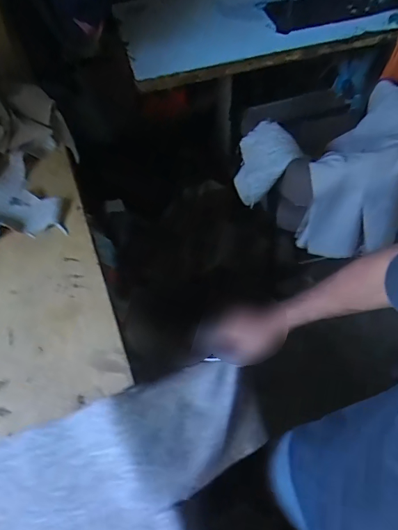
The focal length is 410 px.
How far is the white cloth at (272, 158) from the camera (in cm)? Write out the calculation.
Edge pixels: (291, 135), (237, 192)
True span ~ 22.0 cm
Span in pixels = sqrt((291 - 237)**2 + (192 - 135)**2) = 79 px
Depth = focal length * true span / span in pixels = 410 * 22.0 / 79 = 114.2 cm
